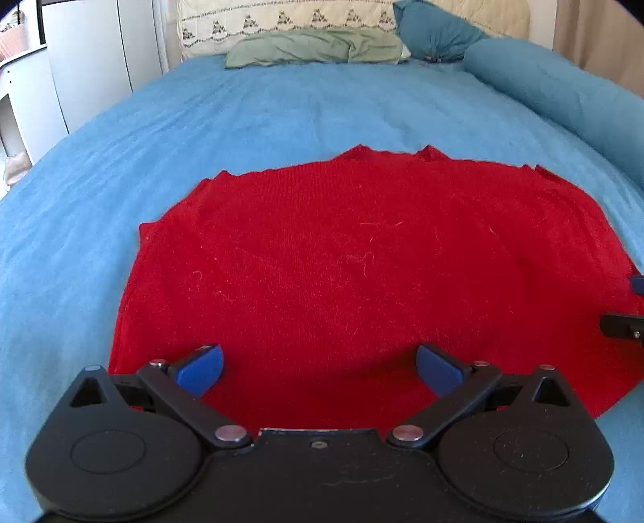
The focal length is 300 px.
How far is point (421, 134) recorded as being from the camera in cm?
33.8

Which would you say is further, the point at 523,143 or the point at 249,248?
the point at 523,143

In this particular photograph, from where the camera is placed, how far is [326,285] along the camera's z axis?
0.508 ft

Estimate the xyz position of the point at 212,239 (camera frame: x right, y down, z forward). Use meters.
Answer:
(-0.067, -0.026, 0.179)

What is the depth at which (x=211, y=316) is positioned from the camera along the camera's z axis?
0.14m

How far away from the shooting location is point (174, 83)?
2.126 feet

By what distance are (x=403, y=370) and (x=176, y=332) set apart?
113 millimetres

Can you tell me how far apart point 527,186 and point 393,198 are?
0.503 feet

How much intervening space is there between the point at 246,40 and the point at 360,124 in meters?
0.87

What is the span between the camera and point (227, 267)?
162 millimetres

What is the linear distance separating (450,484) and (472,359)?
102 millimetres

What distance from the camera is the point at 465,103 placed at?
1.557 ft

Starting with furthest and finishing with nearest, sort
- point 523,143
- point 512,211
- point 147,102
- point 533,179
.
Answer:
point 147,102, point 523,143, point 533,179, point 512,211

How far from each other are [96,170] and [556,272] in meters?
0.51

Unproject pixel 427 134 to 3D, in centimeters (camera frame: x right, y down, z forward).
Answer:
(14.2, -19.0, 33.7)

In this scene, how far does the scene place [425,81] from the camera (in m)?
0.60

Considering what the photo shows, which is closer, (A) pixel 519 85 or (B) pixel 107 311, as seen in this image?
(B) pixel 107 311

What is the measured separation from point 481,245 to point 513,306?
0.161ft

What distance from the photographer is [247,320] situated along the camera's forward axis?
5.60 inches

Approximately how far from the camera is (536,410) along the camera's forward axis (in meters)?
0.06

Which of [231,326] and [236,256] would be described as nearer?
[231,326]

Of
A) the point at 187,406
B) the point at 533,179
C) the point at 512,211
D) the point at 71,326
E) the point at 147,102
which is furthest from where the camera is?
the point at 147,102

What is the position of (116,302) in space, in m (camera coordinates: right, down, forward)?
(-0.133, 0.015, 0.164)
